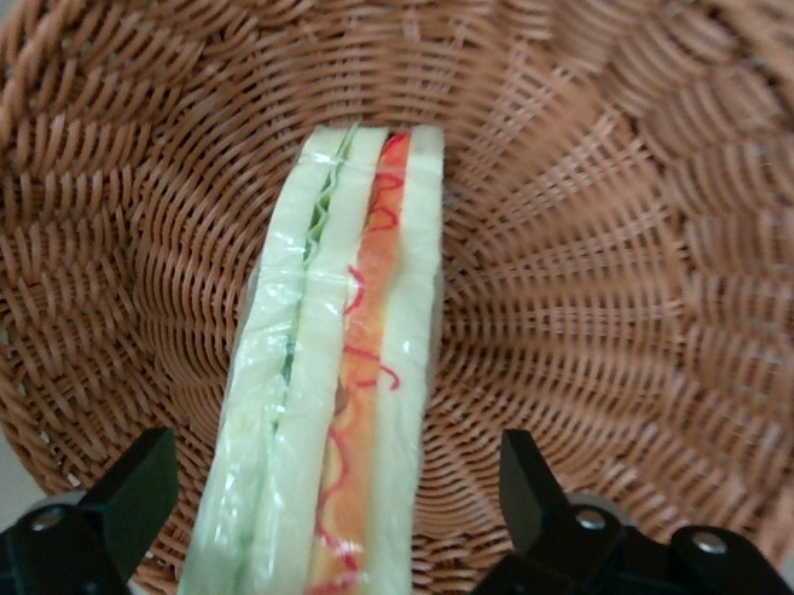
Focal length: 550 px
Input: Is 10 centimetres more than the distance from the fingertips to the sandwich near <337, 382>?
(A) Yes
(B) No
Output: A
